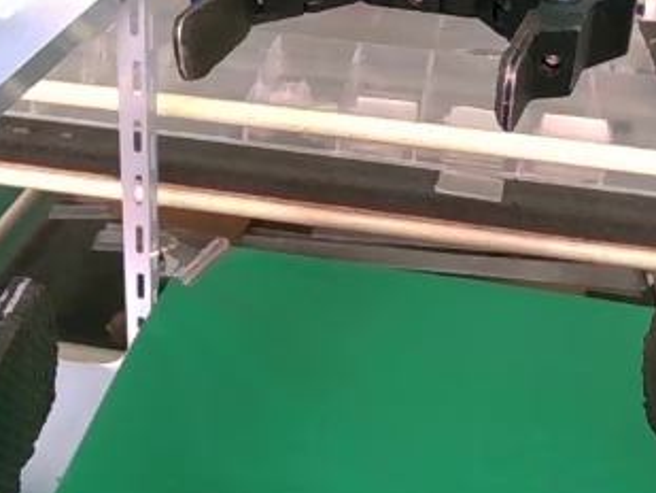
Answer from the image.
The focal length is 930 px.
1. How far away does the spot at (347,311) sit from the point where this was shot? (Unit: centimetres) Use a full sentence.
Looking through the camera, the spot at (347,311) is about 80.5 cm away.
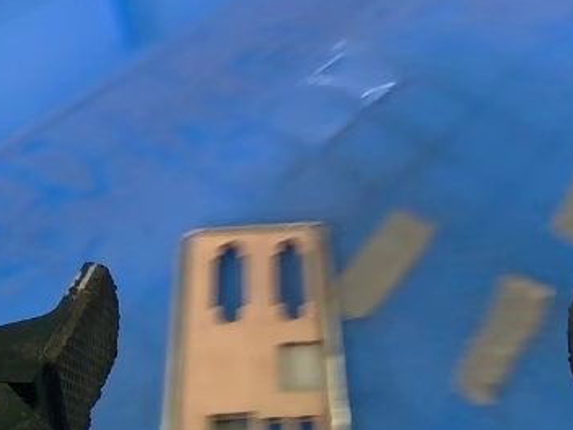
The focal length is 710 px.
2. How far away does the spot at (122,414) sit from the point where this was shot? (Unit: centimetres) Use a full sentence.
Looking through the camera, the spot at (122,414) is about 20.8 cm away.
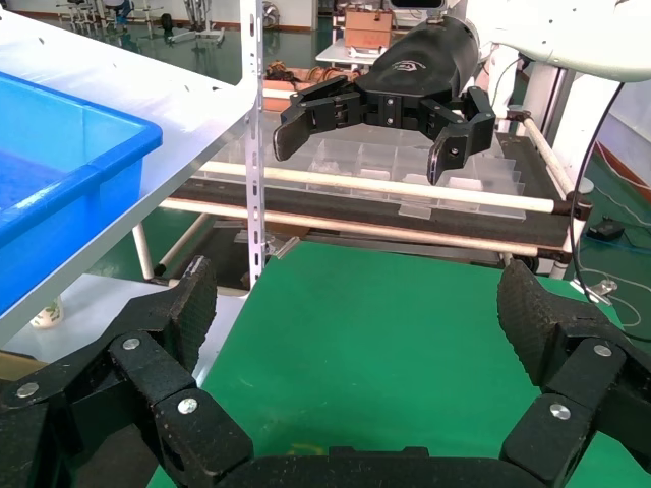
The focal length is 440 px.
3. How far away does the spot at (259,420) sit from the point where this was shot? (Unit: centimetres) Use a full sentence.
Looking through the camera, the spot at (259,420) is about 53.7 cm away.
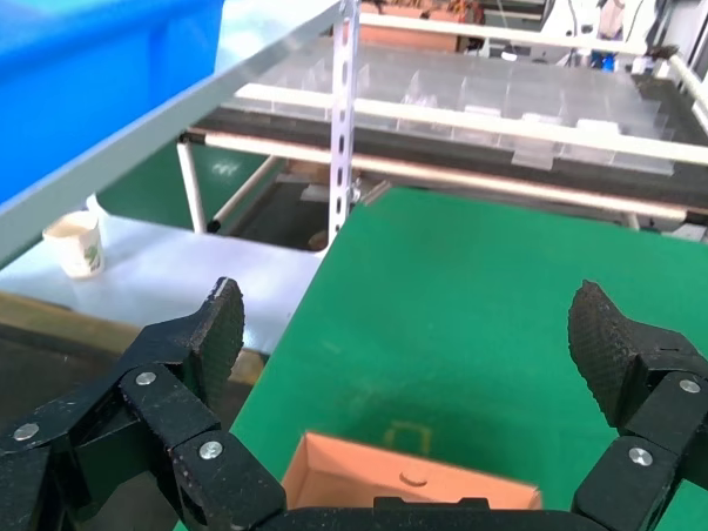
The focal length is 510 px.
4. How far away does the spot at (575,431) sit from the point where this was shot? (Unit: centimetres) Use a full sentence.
Looking through the camera, the spot at (575,431) is about 46.7 cm away.
